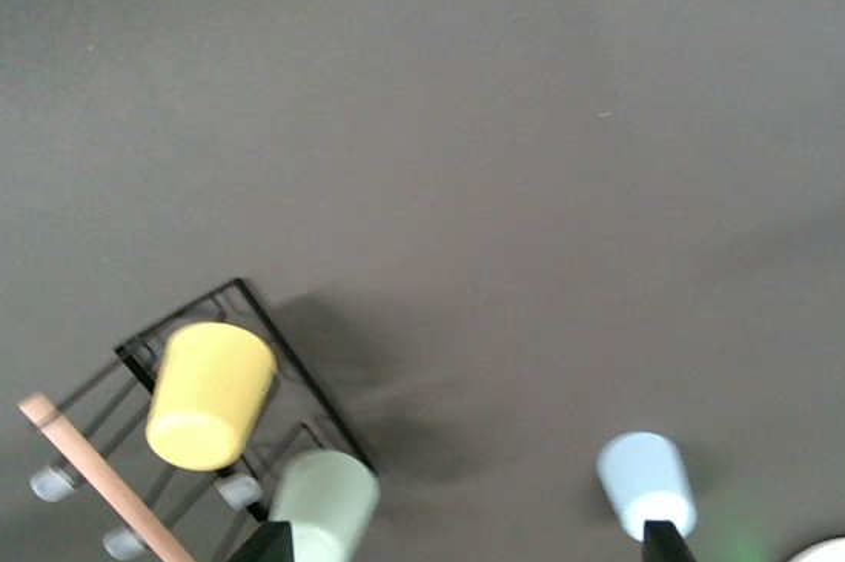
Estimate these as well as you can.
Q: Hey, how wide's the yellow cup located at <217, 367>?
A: The width of the yellow cup located at <217, 367> is 6.9 centimetres.
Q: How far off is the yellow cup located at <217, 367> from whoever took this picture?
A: The depth of the yellow cup located at <217, 367> is 41.0 centimetres.
